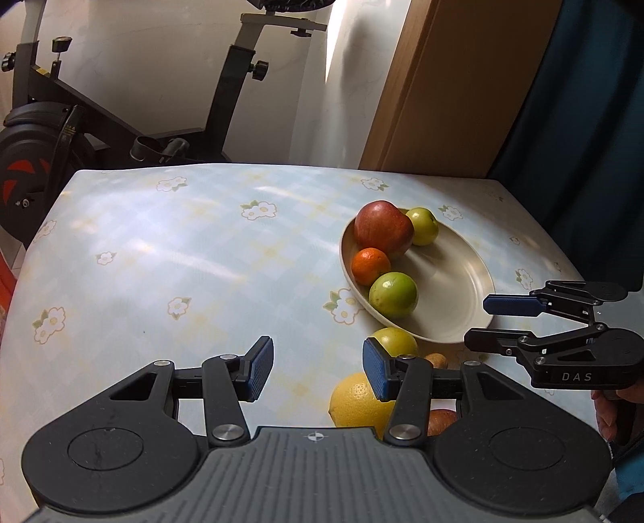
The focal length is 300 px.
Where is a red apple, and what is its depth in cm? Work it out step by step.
Location: (383, 227)
Opposite edges: (356, 218), (412, 238)
Size in pixels = √((412 - 356)² + (238 - 218)²) = 59 px
Real size ≈ 6.6 cm
Distance from the camera = focal length × real size / size in pixels = 300 × 6.6 / 59 = 33.6 cm
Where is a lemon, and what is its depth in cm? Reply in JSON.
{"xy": [354, 405], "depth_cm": 18.6}
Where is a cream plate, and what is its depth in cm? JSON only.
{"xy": [453, 278], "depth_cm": 34.9}
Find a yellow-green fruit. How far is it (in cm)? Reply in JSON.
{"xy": [397, 340], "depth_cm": 23.0}
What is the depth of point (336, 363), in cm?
25.5
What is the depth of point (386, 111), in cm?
47.5
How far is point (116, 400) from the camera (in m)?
0.063
